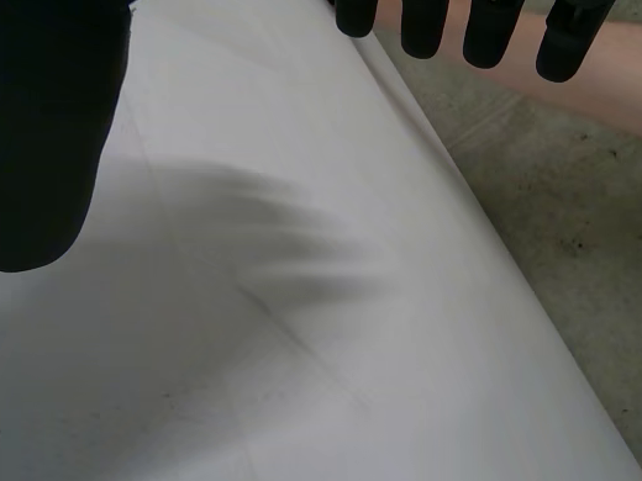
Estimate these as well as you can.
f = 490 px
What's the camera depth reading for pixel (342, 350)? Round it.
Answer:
22 cm
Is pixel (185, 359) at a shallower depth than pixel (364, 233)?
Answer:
Yep
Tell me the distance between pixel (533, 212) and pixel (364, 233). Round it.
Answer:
40 cm
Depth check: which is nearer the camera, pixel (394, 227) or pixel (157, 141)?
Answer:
Pixel (157, 141)
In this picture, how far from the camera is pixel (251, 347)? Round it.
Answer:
18 cm
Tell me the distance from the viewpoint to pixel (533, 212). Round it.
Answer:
62 cm
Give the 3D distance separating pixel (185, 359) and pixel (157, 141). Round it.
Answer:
10 cm
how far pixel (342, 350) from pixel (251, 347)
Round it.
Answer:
5 cm
